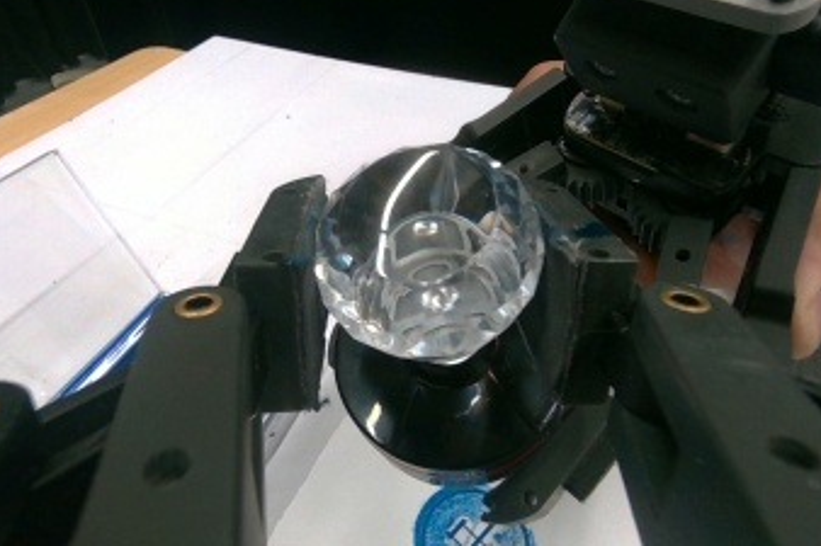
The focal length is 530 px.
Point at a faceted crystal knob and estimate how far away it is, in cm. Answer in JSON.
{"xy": [428, 236], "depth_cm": 9.3}
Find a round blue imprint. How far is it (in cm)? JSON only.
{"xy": [450, 508], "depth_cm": 20.4}
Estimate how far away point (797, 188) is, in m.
0.126
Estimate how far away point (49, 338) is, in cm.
26.4
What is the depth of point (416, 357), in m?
0.089
